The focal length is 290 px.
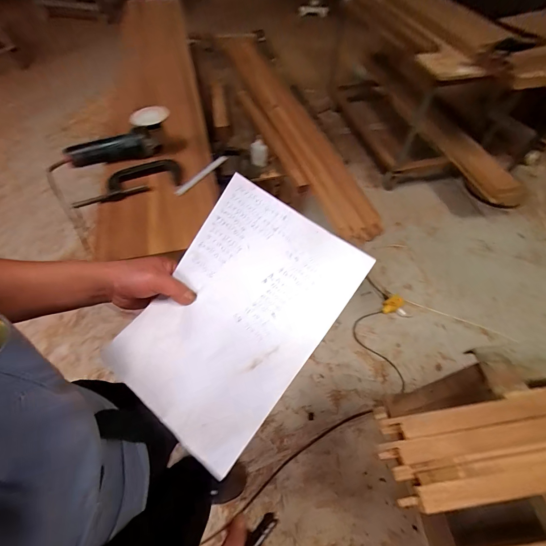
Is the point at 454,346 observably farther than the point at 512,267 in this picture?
No

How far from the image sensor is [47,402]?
10.33 inches

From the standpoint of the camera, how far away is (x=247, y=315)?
1.184 ft

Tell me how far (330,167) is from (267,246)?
2.529 feet

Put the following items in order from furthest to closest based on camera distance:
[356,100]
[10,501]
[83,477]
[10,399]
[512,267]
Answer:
[356,100]
[512,267]
[83,477]
[10,399]
[10,501]

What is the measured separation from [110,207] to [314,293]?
573 millimetres

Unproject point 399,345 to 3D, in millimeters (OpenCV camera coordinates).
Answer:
(610, 350, 1399)

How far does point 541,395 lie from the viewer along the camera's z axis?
1.827 ft

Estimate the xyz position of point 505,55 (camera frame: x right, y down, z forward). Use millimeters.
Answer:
(982, -921, 1228)

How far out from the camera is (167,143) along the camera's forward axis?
839 millimetres

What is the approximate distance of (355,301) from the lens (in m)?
1.493

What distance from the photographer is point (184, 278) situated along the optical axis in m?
0.391

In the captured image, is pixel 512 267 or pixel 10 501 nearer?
pixel 10 501

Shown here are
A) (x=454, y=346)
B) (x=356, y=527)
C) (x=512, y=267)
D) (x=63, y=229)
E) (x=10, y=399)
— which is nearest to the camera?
(x=10, y=399)

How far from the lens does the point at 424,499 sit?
466 mm

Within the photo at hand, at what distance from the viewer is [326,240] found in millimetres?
362

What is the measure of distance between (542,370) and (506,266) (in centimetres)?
130.0

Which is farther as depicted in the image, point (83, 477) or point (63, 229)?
point (63, 229)

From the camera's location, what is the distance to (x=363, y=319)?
4.773 feet

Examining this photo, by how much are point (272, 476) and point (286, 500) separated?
0.303 ft

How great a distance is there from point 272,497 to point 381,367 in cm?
69.3

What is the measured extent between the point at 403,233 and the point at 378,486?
52.63 inches

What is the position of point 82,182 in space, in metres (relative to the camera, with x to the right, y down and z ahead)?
(-1.086, -0.516, 1.657)
